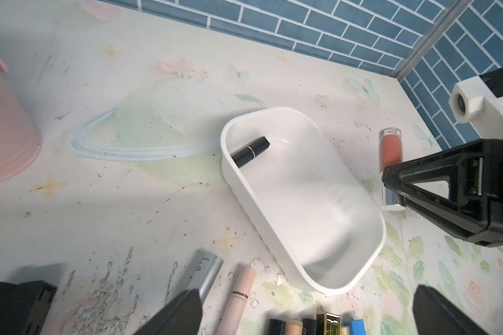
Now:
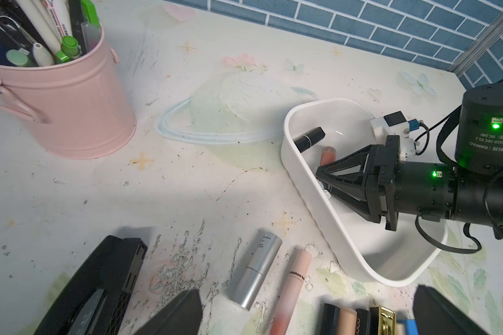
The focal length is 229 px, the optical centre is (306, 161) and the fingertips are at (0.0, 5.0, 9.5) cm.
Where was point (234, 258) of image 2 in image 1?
[169, 285]
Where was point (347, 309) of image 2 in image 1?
[292, 321]
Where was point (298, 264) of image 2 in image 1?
[241, 282]
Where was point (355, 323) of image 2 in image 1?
[301, 334]
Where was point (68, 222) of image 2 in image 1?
out of view
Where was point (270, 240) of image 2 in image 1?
[209, 261]
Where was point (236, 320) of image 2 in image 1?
out of view
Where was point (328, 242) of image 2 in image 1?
[273, 255]
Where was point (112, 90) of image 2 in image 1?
[3, 102]
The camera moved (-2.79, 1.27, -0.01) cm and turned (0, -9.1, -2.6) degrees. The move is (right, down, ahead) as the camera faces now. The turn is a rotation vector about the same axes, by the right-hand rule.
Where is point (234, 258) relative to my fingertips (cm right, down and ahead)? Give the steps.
In image 1: (169, 285)
Lens distortion: small
Corrected for the turn = (169, 285) rotated by (0, 9.1, 2.6) degrees = (210, 270)
Parallax in x = 210 - 234 = -24 px
Pixels from centre = 210 - 306 = -96 px
Depth = (focal length × move right - pixels from centre × move ahead) / parallax = (229 × (-2.79) - (-96) × (-0.01)) / (-24) = (-638.91 - 0.96) / (-24) = -639.87 / (-24) = 26.7 cm
Right of the camera ≈ -8.3 cm
Down from the camera ≈ 10.5 cm
Offset = (right, down, depth) - fingertips = (-8.3, 10.5, 26.7) - (0.0, 5.0, 9.5) = (-8.3, 5.5, 17.2) cm
Would closing now pinch that exact spot? no
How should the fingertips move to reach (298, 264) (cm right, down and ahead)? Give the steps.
In image 1: (241, 282)
Lens distortion: small
Corrected for the turn = (241, 282) rotated by (0, 9.1, 2.6) degrees = (274, 276)
Parallax in x = 274 - 298 = -24 px
Pixels from centre = 274 - 306 = -32 px
Depth = (focal length × move right - pixels from centre × move ahead) / parallax = (229 × (-2.79) - (-32) × (-0.01)) / (-24) = (-638.91 - 0.32) / (-24) = -639.23 / (-24) = 26.6 cm
Right of the camera ≈ -0.9 cm
Down from the camera ≈ 11.0 cm
Offset = (right, down, depth) - fingertips = (-0.9, 11.0, 26.6) - (0.0, 5.0, 9.5) = (-0.9, 6.0, 17.1) cm
Would closing now pinch that exact spot? no
